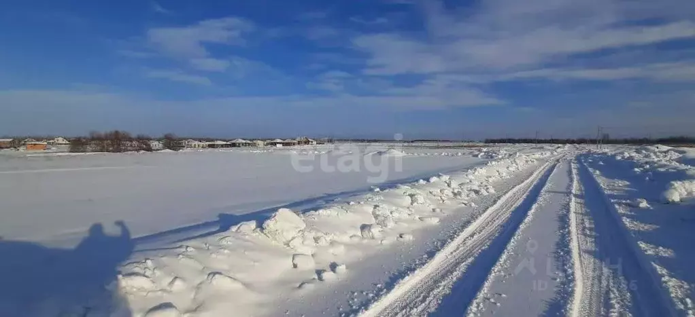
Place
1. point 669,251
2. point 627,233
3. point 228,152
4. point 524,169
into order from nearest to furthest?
point 669,251 < point 627,233 < point 524,169 < point 228,152

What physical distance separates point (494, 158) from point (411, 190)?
102 ft

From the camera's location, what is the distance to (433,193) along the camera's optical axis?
1341 cm

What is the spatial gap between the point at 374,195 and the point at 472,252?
18.1 feet

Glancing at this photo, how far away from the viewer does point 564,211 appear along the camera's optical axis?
10805 mm

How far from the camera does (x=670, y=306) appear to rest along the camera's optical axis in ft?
15.4

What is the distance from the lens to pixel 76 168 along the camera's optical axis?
35.6 metres

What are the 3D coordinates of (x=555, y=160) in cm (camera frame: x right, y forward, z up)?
(2087, 3756, -20)

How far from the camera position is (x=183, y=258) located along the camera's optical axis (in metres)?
5.59

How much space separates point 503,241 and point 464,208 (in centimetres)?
421

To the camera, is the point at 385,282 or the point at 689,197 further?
the point at 689,197

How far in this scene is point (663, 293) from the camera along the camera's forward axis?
5.09 meters

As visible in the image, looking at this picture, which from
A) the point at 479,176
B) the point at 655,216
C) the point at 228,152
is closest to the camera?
the point at 655,216

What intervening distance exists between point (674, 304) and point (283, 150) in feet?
253

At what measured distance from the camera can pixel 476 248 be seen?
7.35 metres

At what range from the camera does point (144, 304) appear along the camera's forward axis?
448 centimetres

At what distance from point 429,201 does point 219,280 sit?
326 inches

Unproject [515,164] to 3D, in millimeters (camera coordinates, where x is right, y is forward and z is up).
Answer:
(12602, 28094, -458)

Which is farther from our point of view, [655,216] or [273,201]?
[273,201]

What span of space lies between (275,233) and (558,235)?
6.05 m

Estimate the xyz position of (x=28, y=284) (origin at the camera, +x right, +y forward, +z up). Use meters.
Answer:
(-4.55, 5.36, -1.80)

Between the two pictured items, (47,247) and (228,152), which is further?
(228,152)

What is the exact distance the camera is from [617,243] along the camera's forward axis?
24.8 feet
